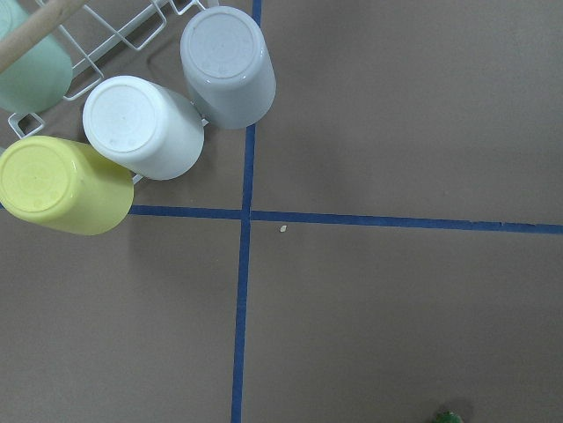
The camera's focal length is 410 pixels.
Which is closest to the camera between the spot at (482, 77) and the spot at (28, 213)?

spot at (28, 213)

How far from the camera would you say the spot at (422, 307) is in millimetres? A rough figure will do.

417

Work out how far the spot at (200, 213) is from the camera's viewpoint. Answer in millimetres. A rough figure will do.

420

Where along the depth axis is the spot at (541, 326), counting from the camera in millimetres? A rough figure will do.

418

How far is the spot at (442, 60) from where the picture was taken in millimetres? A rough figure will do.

433

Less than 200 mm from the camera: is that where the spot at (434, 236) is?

No.

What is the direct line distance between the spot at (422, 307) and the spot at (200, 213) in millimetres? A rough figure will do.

247

